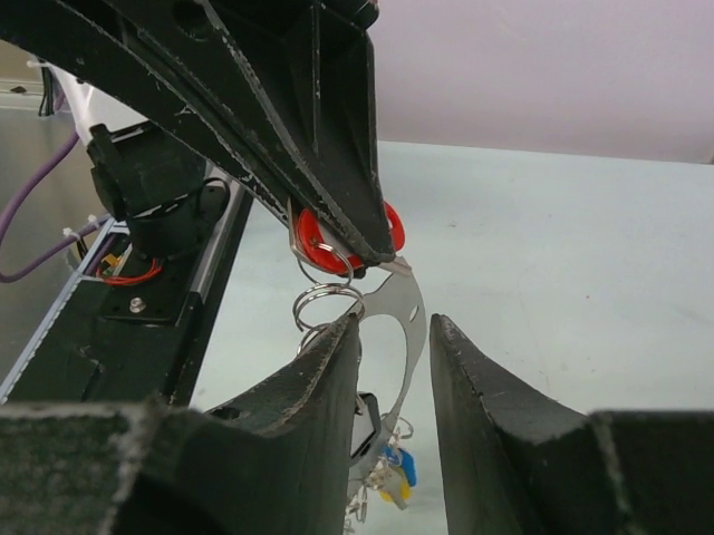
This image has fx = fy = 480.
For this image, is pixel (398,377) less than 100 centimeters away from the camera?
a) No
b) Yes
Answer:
b)
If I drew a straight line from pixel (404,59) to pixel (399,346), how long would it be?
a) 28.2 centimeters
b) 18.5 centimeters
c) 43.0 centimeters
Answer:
c)
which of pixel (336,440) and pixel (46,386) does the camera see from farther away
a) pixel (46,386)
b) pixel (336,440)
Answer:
a)
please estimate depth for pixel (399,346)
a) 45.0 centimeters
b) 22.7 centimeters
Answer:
a)
